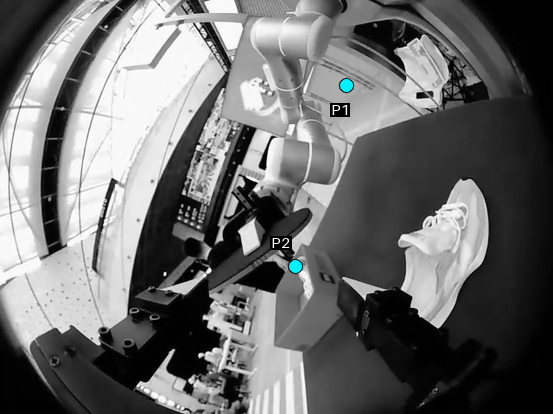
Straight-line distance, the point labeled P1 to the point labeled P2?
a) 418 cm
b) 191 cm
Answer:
a)
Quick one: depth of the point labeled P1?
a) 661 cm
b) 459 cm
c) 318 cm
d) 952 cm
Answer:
c)
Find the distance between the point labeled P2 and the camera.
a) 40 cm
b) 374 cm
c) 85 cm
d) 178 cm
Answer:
c)
